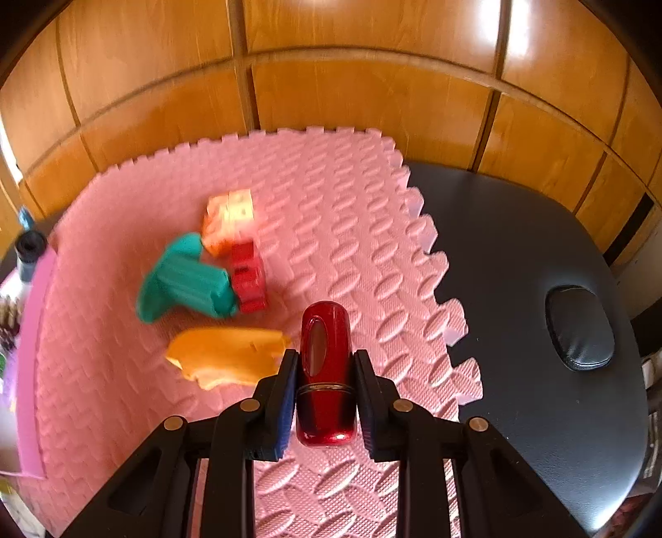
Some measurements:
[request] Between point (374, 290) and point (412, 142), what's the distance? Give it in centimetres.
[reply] 31.9 centimetres
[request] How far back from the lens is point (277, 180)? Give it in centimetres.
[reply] 25.1 centimetres
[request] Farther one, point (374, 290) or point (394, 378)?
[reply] point (374, 290)
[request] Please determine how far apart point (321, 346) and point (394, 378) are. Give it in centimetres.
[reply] 6.0 centimetres
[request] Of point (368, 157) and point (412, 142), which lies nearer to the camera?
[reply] point (368, 157)
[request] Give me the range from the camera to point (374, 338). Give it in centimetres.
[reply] 15.5 centimetres
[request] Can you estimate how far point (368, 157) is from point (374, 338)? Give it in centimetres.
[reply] 23.0 centimetres
